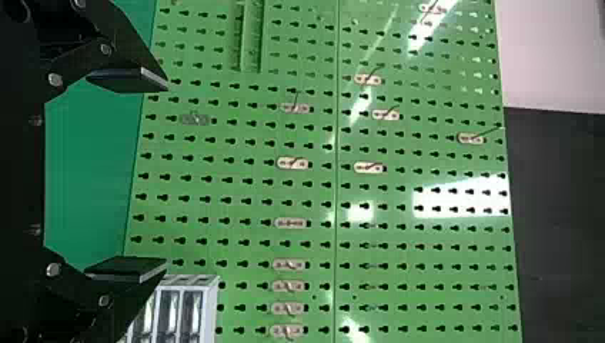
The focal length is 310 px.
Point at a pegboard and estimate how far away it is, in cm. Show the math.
Position in the image: (326, 196)
Endpoints: (136, 171), (507, 171)
Apparent size = 507 - 136 = 371 px
Actual size ≈ 98.1 cm
Distance = focal length * actual size / apparent size = 310 * 98.1 / 371 = 82.0 cm
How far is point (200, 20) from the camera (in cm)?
82.4
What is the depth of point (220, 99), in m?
0.79
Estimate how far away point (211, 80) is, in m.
0.80
